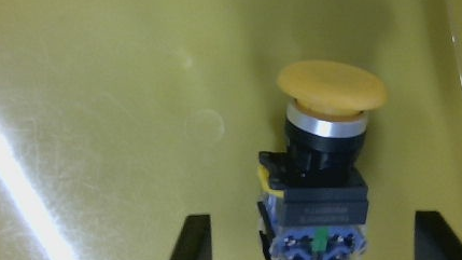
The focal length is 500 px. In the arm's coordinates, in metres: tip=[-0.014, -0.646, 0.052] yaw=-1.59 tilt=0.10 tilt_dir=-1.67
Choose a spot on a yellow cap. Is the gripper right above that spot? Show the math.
Yellow cap: pixel (331, 89)
Where the gripper would land: (303, 213)
Gap right in the picture ~ 0.010 m
Gap up in the picture ~ 0.045 m
Picture right, in the arm's axes = (cos(yaw), sin(yaw)) = (cos(-1.59), sin(-1.59)) = (-0.019, -1.000)
Picture up, in the arm's axes = (-sin(yaw), cos(yaw)) = (1.000, -0.019)
Move = gap right * picture right + gap up * picture up = 0.010 * (-0.019, -1.000) + 0.045 * (1.000, -0.019) = (0.045, -0.011) m
Goal = tip + move = (-0.014, -0.646) + (0.045, -0.011) = (0.031, -0.657) m
Length of the move = sqrt(0.045**2 + (-0.011)**2) = 0.046 m
Lined up (within 0.02 m)? 0.046 >= 0.02, so no
